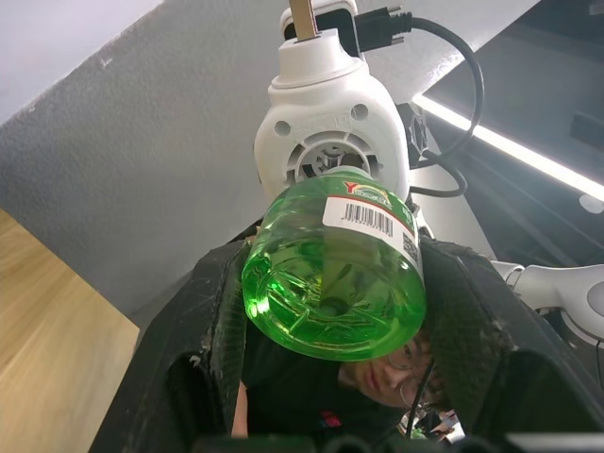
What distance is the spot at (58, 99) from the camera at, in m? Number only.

0.551

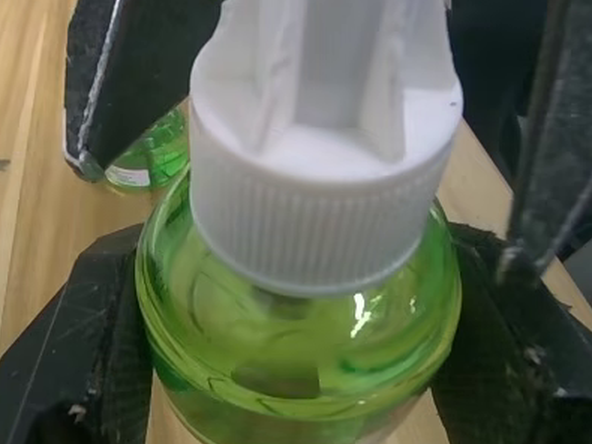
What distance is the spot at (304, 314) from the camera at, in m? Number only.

0.063

